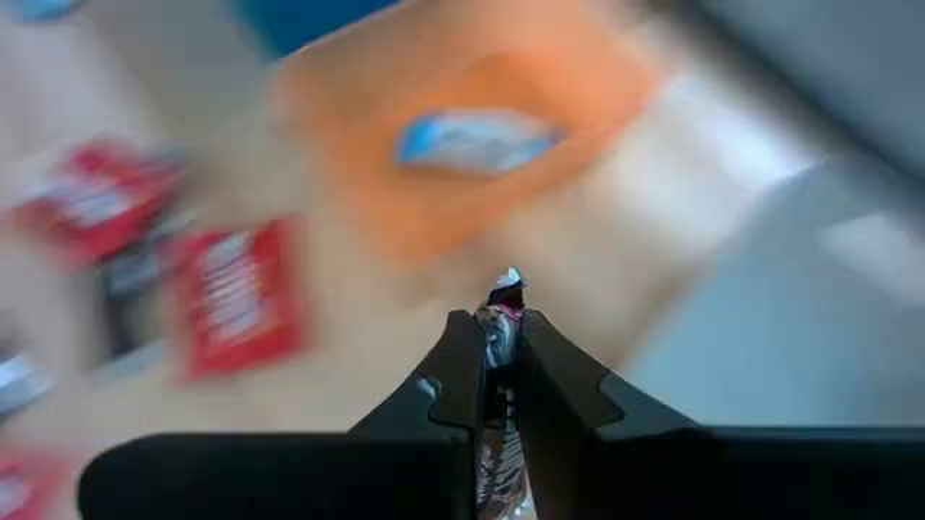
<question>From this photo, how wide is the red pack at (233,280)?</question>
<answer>about 2.6 in</answer>
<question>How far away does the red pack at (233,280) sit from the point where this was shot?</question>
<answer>about 10.8 in</answer>
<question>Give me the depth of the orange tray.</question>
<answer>about 12.9 in</answer>
